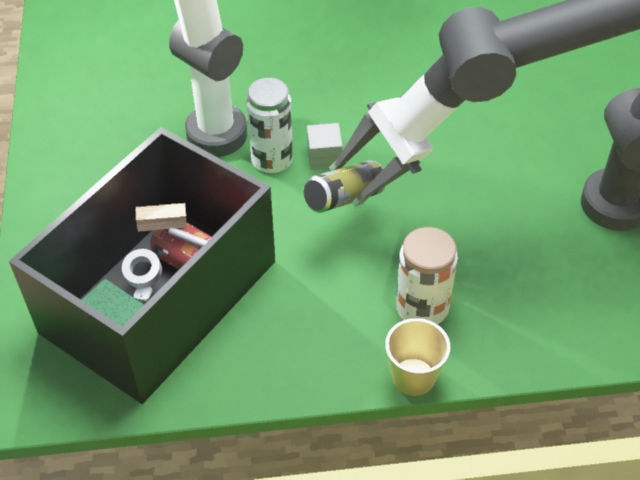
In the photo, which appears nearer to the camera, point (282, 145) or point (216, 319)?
point (216, 319)

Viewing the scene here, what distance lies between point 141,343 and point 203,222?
0.318 meters

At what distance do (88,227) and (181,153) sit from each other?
0.559ft

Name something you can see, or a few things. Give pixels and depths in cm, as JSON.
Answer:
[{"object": "block", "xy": [161, 217], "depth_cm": 143.6}, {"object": "cup", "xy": [417, 354], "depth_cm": 140.5}]

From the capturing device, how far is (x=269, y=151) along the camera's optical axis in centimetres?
159.3

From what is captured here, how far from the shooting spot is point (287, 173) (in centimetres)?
163.9

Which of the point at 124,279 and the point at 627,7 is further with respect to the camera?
the point at 124,279

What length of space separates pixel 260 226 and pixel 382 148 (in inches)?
13.26

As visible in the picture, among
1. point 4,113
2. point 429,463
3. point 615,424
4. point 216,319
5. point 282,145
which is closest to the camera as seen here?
point 429,463

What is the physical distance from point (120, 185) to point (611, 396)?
4.194 ft

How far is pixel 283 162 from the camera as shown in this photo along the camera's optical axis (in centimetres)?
162.2

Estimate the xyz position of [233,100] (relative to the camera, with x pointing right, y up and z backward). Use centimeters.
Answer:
(-14.9, 24.1, -174.6)

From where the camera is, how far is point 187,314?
1362 millimetres

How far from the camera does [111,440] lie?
1.349 meters

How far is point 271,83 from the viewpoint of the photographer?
60.97 inches

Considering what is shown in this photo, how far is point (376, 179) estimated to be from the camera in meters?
1.419

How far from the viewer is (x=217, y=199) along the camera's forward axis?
4.884ft

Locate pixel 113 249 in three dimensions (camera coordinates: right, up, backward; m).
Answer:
(-0.305, -0.014, -1.495)
